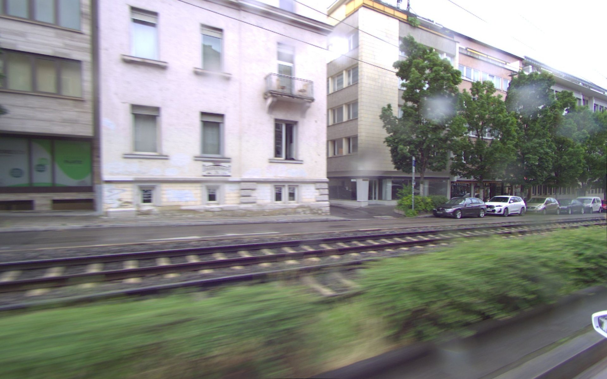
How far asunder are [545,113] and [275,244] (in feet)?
110

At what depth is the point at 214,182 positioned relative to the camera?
54.1 feet

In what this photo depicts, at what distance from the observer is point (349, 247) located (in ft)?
28.1

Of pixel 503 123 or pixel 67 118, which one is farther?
pixel 503 123

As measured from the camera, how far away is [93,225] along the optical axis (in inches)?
475

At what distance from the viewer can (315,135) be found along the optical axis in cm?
1943

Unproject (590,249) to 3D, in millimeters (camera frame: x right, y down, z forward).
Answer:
(4114, 804, 4502)

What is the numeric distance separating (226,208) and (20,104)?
10352 millimetres

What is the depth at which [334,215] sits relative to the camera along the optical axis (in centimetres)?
1867

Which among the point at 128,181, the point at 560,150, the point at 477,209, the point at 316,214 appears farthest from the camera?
the point at 560,150

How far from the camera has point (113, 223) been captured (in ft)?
41.3

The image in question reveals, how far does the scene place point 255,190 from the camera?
57.4 feet

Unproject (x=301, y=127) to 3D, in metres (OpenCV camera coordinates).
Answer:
(-0.26, -3.75, 18.89)

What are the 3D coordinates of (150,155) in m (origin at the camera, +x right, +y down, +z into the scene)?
(-7.39, -1.67, 14.76)

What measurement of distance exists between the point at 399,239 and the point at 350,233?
1831 mm

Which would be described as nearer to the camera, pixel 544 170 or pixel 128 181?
pixel 128 181

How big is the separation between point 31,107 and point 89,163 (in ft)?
11.4

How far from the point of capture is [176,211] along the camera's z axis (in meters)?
15.3

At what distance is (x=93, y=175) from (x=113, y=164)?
402 centimetres

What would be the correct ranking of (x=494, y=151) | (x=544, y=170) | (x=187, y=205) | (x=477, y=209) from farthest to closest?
(x=544, y=170) → (x=494, y=151) → (x=477, y=209) → (x=187, y=205)

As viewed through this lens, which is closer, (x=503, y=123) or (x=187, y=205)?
(x=187, y=205)

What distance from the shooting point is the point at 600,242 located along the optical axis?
4643 millimetres

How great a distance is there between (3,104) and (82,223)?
290 inches
